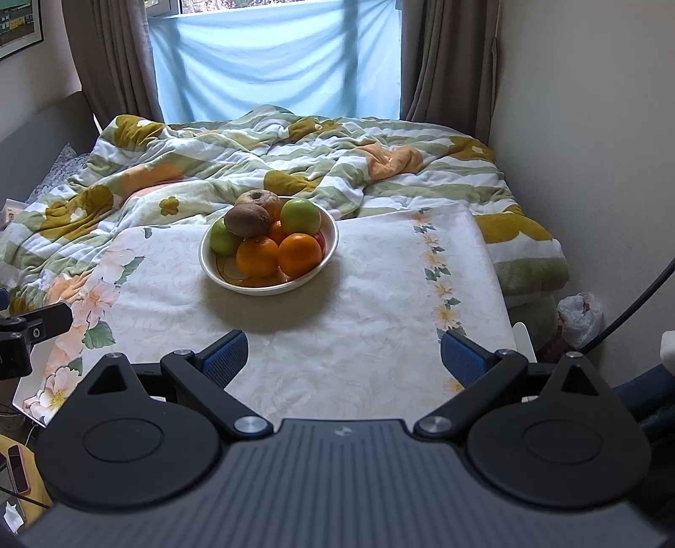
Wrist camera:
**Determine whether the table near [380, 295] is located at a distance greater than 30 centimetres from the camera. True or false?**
True.

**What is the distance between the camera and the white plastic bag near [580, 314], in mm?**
The white plastic bag near [580, 314] sits about 648 millimetres away.

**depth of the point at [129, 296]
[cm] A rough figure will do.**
The point at [129, 296] sits about 39 centimetres away.

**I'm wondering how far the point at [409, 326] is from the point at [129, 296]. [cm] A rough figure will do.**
~40 centimetres

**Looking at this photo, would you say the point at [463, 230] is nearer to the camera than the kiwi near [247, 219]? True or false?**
False.

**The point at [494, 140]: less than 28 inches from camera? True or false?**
False.

